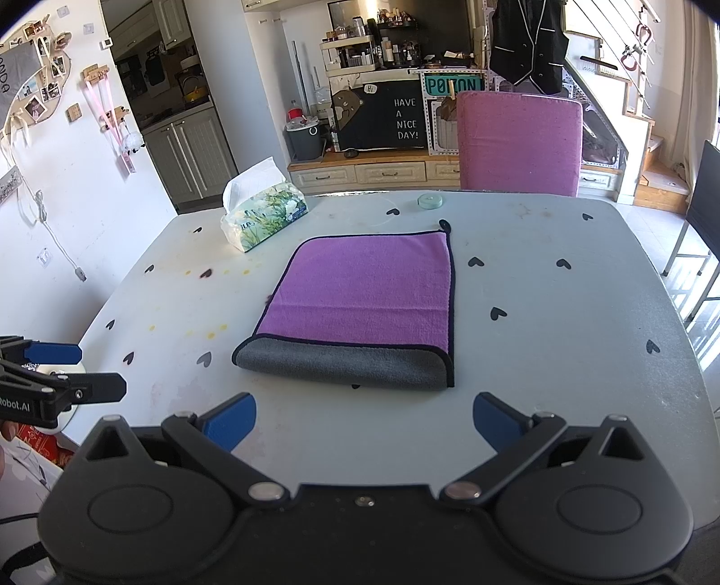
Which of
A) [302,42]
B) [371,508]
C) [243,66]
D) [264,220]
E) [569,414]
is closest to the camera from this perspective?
[371,508]

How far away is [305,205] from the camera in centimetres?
70.6

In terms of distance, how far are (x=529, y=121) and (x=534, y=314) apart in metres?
1.619

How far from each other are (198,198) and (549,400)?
302.3cm

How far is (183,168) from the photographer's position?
2.350 m

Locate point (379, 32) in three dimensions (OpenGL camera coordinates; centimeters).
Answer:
(7.8, 175.8, -156.4)

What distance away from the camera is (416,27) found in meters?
1.574

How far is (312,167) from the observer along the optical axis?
2208mm

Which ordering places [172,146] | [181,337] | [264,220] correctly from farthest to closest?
[172,146] > [264,220] > [181,337]

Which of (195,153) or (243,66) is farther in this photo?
(195,153)

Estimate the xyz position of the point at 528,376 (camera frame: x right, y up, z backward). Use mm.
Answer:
(200, -80, -377)

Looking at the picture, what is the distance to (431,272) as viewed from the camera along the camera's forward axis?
0.525 meters

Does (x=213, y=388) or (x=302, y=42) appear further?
(x=302, y=42)

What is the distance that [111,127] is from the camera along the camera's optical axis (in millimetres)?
849

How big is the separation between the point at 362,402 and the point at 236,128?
93.57 inches

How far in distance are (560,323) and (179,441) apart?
1.560 ft

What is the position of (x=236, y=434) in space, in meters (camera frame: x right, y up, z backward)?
(-0.047, -0.044, -0.108)

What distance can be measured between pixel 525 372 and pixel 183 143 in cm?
284.3

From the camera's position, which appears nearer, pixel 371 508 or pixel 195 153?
pixel 371 508

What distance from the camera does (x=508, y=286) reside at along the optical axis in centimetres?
48.3

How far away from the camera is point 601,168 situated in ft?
5.703

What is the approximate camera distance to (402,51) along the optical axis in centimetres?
158.8

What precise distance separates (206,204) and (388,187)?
1597mm
